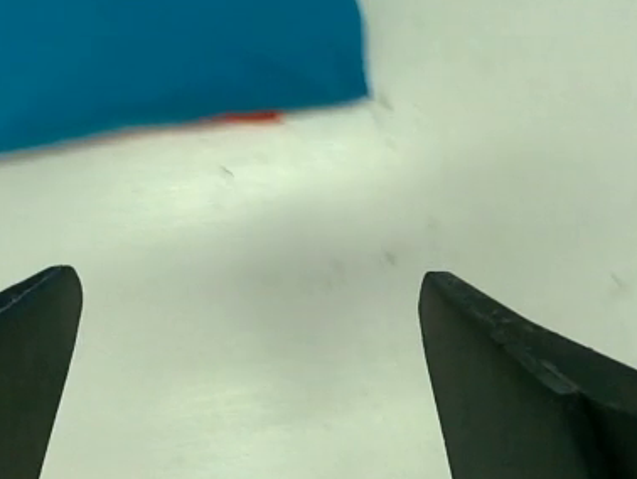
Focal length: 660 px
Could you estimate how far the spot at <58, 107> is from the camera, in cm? About 33.8 cm.
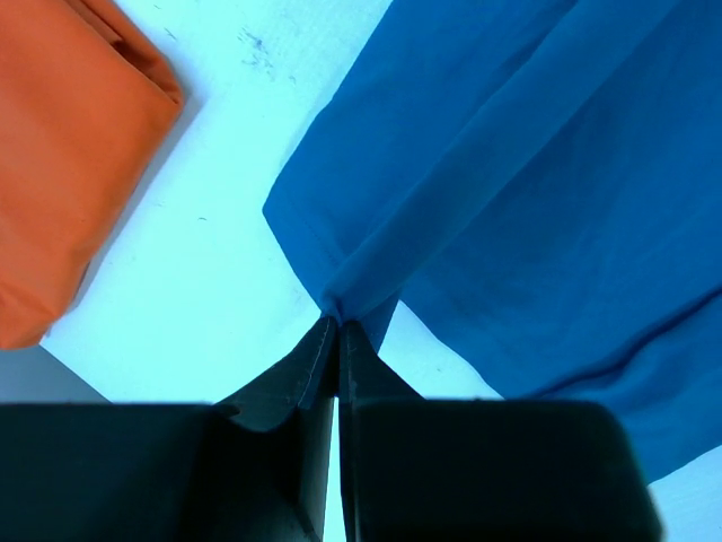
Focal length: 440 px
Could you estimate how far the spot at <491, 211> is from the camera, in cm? About 19.3 cm.
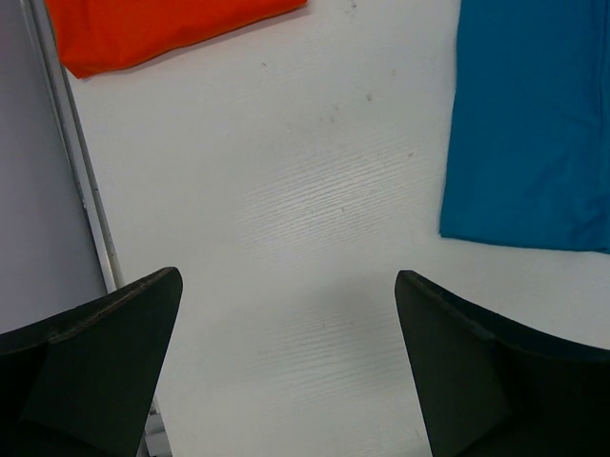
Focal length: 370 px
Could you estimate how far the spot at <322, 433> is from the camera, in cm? About 33.0 cm.
